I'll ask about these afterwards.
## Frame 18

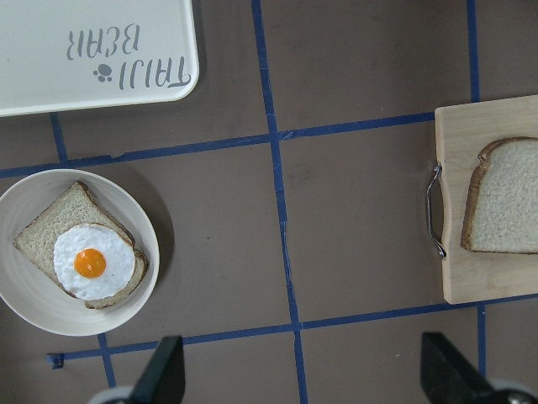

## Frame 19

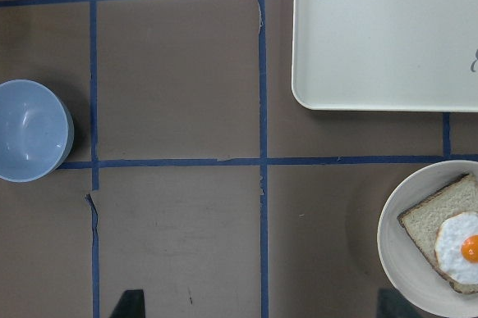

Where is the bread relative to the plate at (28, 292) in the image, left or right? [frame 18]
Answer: Right
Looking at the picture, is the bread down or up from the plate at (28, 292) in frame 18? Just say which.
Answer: Up
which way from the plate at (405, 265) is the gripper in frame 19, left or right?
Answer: Left
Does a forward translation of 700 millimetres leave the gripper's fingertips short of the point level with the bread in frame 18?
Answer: No
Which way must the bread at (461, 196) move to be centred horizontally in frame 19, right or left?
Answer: Left
